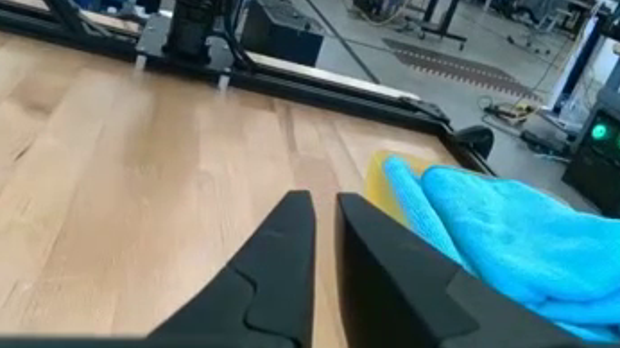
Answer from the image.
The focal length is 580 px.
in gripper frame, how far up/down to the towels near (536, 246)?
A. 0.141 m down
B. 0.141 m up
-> A
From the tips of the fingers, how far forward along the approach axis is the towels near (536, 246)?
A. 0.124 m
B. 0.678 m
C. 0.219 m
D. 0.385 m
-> C
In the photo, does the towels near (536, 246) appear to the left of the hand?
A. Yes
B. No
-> B
